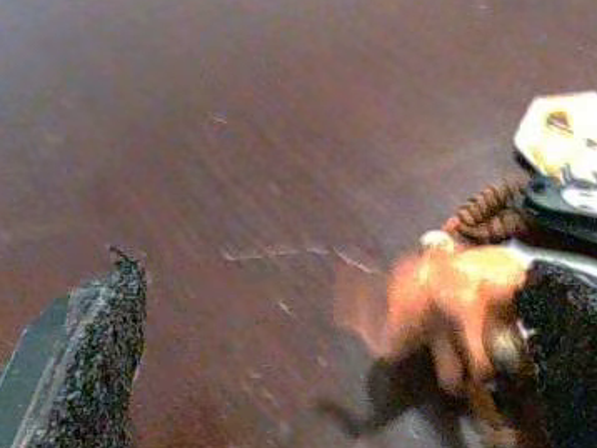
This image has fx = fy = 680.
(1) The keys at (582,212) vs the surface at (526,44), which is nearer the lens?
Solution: keys at (582,212)
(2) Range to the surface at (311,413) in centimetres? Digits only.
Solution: 12.1
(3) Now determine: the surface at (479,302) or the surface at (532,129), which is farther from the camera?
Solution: surface at (532,129)
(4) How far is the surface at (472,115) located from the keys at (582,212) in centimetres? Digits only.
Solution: 3.8
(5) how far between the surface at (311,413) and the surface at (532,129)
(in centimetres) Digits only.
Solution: 8.1
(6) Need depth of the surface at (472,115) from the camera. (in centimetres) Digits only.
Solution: 15.9
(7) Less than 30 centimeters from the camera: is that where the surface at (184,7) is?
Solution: Yes.
